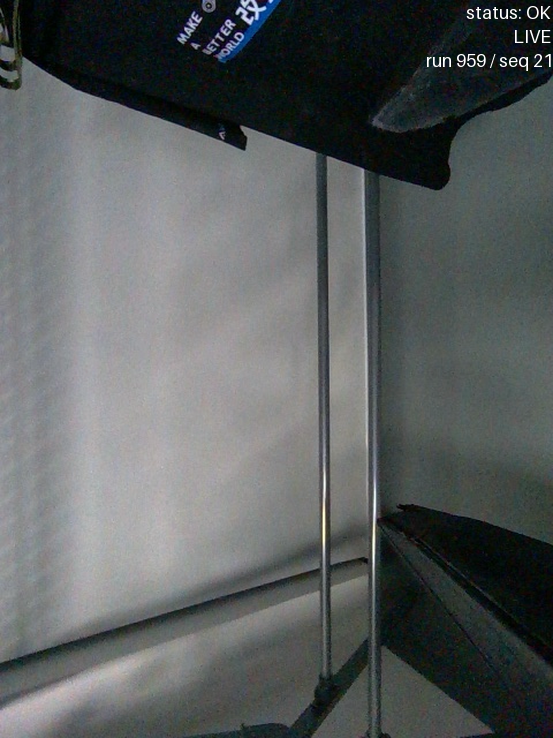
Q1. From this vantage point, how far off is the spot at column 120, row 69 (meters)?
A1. Approx. 0.603 m

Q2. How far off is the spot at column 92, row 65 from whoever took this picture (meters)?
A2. Approx. 0.592 m

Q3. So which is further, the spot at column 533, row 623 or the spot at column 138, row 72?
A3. The spot at column 138, row 72

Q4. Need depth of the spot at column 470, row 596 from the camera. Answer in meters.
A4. Approx. 0.070 m

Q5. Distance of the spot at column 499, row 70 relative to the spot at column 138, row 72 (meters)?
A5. Approx. 0.670 m

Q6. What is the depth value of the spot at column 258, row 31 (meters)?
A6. Approx. 0.587 m

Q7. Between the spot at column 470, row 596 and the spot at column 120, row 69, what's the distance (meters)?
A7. Approx. 0.727 m

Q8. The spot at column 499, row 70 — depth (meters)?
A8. Approx. 0.080 m

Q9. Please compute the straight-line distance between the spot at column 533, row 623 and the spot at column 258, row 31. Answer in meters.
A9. Approx. 0.707 m

